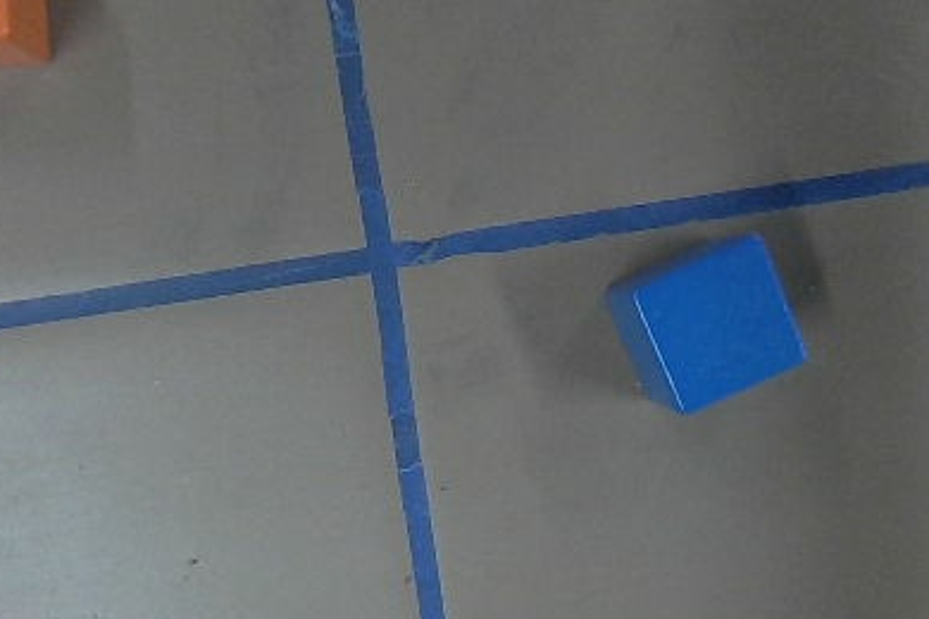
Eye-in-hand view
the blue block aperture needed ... 2.2 in
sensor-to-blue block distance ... 15.4 in
